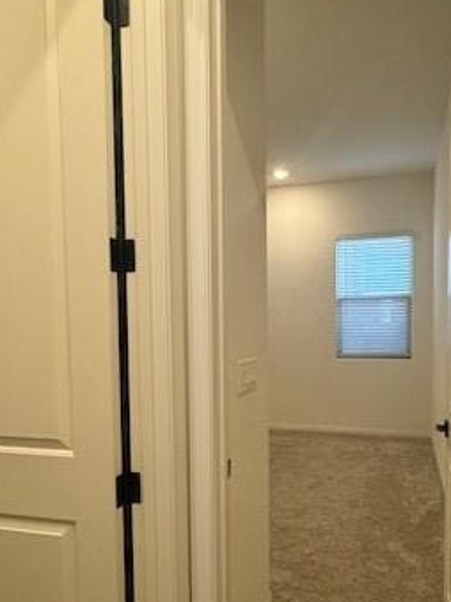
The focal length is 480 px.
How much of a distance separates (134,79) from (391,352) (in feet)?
15.2

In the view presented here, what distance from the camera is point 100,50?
4.36 feet

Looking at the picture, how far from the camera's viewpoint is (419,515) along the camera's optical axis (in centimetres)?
312

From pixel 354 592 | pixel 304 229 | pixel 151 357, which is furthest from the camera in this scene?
pixel 304 229

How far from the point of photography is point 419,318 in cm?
516

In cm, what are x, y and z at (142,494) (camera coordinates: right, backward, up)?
(-22, -131, -53)

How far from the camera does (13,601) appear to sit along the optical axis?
1389 millimetres

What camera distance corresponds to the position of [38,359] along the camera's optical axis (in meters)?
1.37

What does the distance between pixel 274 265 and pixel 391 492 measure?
3.09m

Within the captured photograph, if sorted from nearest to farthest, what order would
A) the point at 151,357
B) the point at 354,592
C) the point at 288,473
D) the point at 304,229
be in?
the point at 151,357
the point at 354,592
the point at 288,473
the point at 304,229

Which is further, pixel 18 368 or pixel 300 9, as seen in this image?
pixel 300 9

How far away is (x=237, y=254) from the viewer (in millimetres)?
1848

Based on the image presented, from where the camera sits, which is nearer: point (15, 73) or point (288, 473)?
point (15, 73)

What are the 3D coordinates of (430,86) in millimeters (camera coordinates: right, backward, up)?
(1407, -3260, 1439)

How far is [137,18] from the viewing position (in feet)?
4.38

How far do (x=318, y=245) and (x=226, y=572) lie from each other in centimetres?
468

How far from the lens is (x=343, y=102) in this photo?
3.56 metres

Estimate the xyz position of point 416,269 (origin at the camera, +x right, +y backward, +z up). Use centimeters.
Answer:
(214, -518, 34)

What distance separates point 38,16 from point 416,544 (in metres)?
3.07

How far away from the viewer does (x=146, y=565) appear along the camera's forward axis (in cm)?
129

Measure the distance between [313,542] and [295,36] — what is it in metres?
2.96

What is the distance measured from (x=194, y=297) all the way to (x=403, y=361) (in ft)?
14.6
